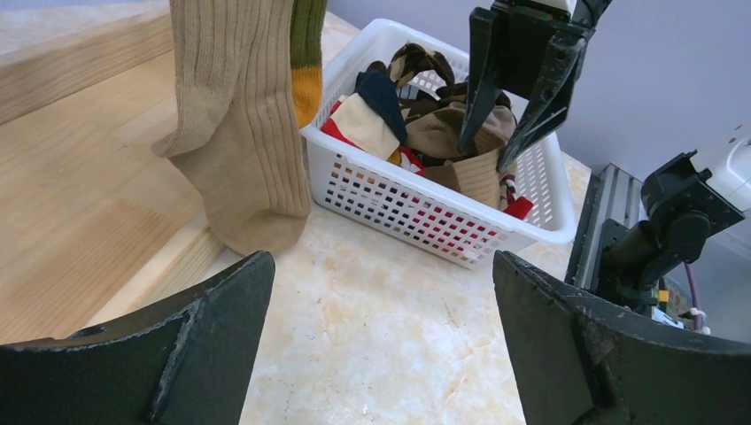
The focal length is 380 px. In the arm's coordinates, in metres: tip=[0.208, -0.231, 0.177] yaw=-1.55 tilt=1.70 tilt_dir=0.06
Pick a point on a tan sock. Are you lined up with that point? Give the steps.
Tan sock: at (233, 148)
Going straight down, the gripper lands at: (308, 416)
Gap right in the picture ≈ -0.080 m
Gap up in the picture ≈ 0.090 m
Picture right, in the arm's axes = (cos(yaw), sin(yaw)) = (cos(-1.55), sin(-1.55)) = (0.021, -1.000)
Picture up, in the arm's axes = (-sin(yaw), cos(yaw)) = (1.000, 0.021)
Move = gap right × picture right + gap up × picture up = -0.080 × (0.021, -1.000) + 0.090 × (1.000, 0.021) = (0.088, 0.082) m
Target = tip + move = (0.208, -0.231) + (0.088, 0.082) = (0.296, -0.149) m
Distance to move = √(0.088² + 0.082²) = 0.120 m
Lined up (within 0.02 m)? 0.120 ≥ 0.02, so no
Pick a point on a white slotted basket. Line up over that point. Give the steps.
White slotted basket: at (366, 189)
Going straight down, the gripper lands at: (308, 416)
Gap right in the picture ≈ 0.016 m
Gap up in the picture ≈ 0.169 m
Picture right, in the arm's axes = (cos(yaw), sin(yaw)) = (cos(-1.55), sin(-1.55)) = (0.021, -1.000)
Picture up, in the arm's axes = (-sin(yaw), cos(yaw)) = (1.000, 0.021)
Move = gap right × picture right + gap up × picture up = 0.016 × (0.021, -1.000) + 0.169 × (1.000, 0.021) = (0.169, -0.012) m
Target = tip + move = (0.208, -0.231) + (0.169, -0.012) = (0.377, -0.243) m
Distance to move = √(0.169² + (-0.012)²) = 0.169 m
Already lined up (within 0.02 m)? 0.169 ≥ 0.02, so no
